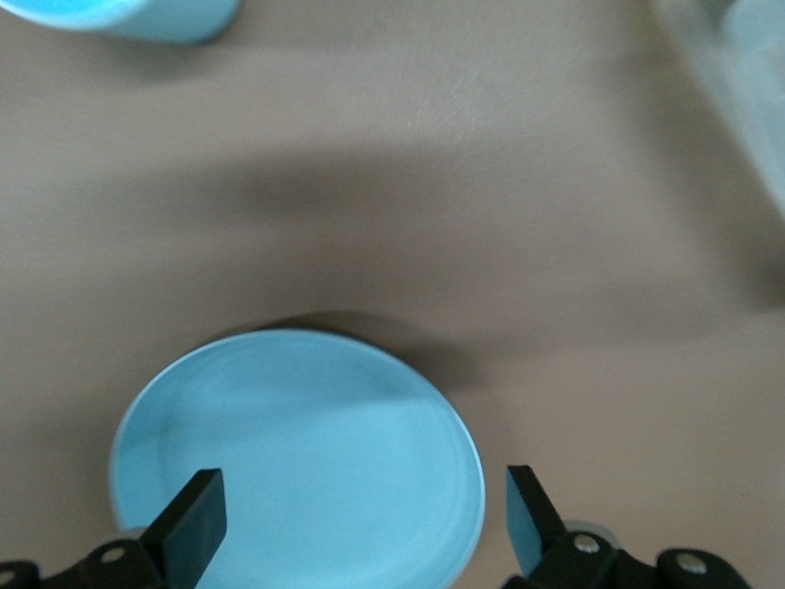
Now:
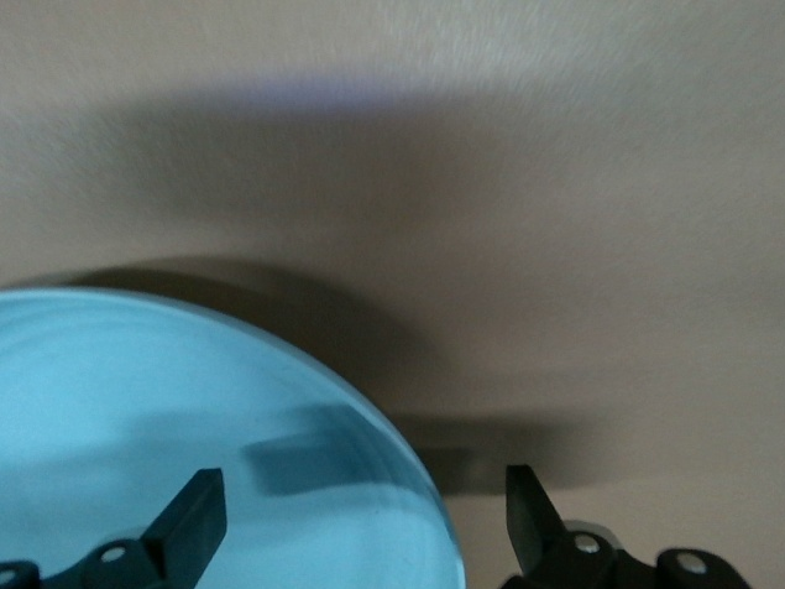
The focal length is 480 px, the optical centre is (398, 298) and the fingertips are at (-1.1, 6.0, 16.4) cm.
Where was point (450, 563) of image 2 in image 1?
[476, 472]
